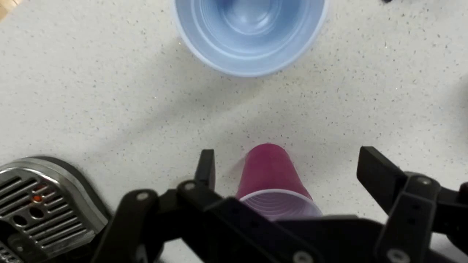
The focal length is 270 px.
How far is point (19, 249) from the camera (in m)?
0.375
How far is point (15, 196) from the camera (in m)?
0.336
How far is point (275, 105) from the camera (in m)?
0.315
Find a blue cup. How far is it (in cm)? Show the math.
Position in the image: (249, 65)
Edge pixels: (182, 38), (315, 38)
Size in the image = 315 - 182 = 133 px
Actual size ≈ 8.3 cm
Depth = focal length * actual size / size in the image = 270 * 8.3 / 133 = 16.8 cm
